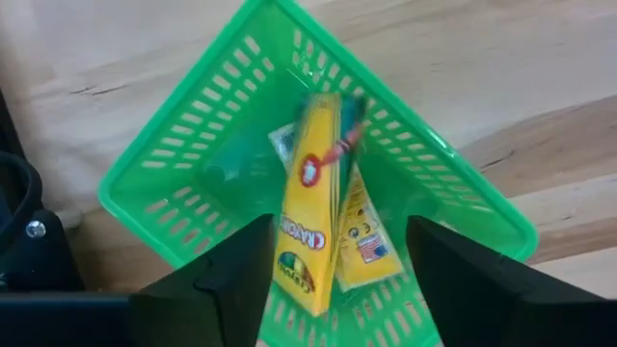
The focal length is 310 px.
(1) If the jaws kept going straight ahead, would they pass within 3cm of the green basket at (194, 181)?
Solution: no
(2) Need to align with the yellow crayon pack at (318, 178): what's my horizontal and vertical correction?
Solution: 0.7cm to the left and 0.9cm up
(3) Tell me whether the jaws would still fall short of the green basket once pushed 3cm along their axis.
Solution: yes
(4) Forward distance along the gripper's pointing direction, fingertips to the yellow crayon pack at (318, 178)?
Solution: approximately 2.7cm
